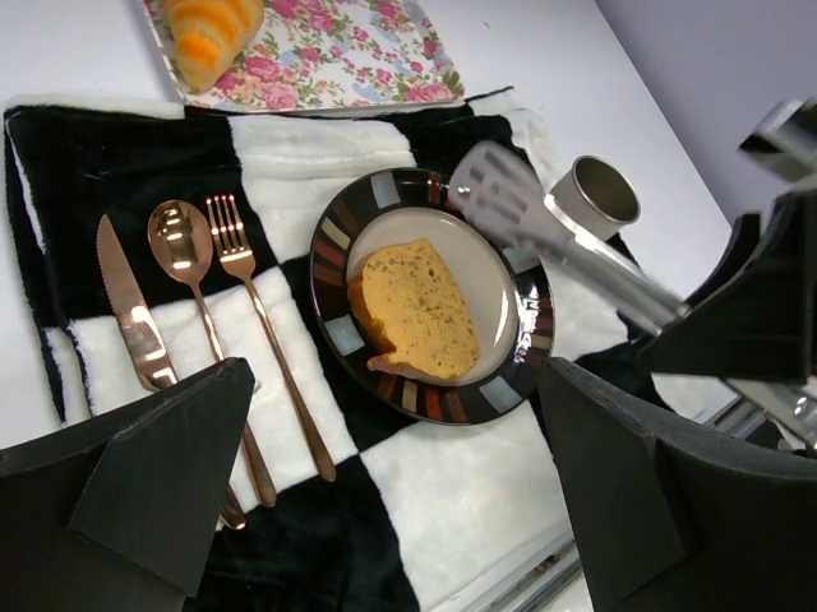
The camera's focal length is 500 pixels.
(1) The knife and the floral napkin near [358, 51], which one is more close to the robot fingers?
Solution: the knife
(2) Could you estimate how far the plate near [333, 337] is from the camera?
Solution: 34.5 centimeters
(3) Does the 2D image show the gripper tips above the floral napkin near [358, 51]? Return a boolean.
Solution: false
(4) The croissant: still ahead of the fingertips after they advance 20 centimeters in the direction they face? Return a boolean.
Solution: true
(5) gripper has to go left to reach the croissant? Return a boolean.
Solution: true
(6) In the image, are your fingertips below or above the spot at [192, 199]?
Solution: below
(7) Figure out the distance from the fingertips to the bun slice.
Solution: 21.9 centimeters
